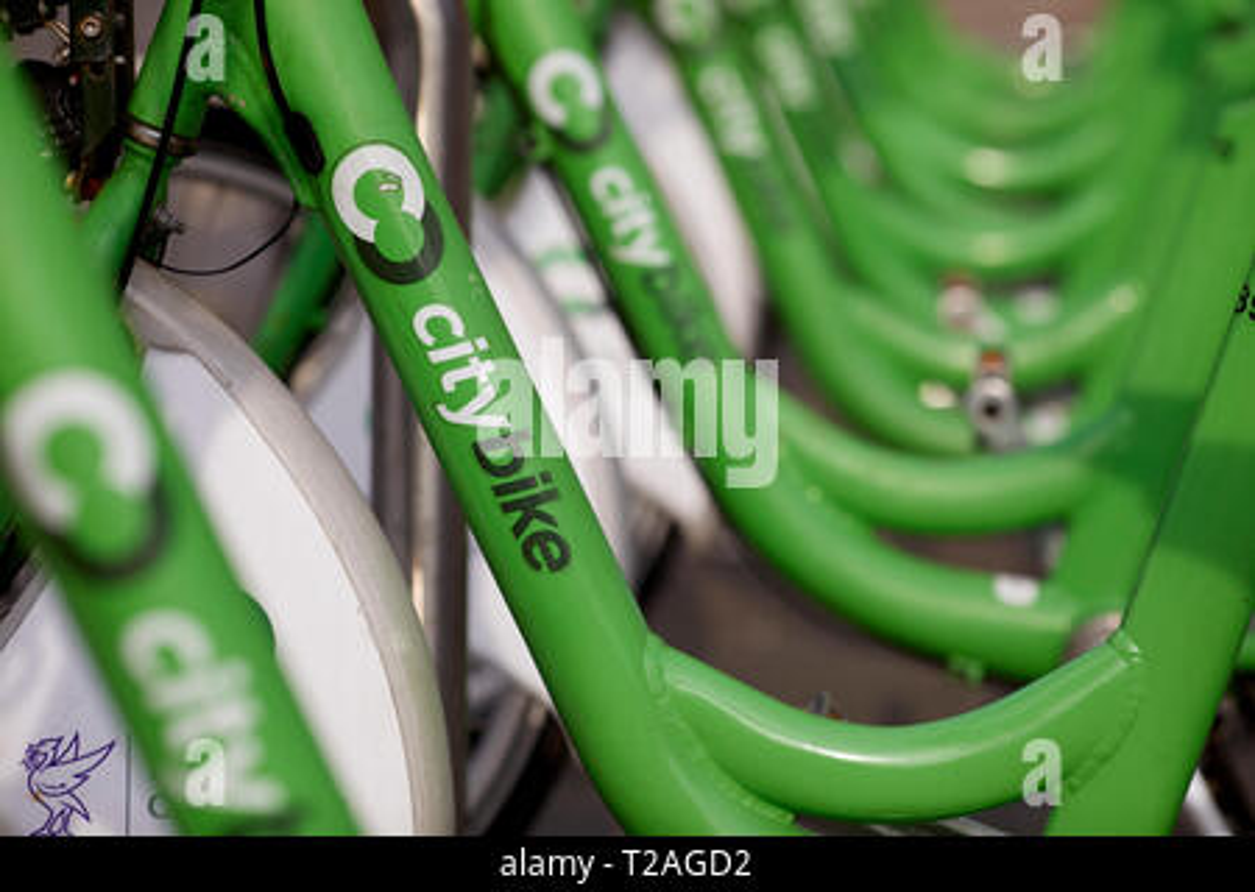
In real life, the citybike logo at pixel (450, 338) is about 0.9 feet long.
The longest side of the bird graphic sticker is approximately 0.2 feet.
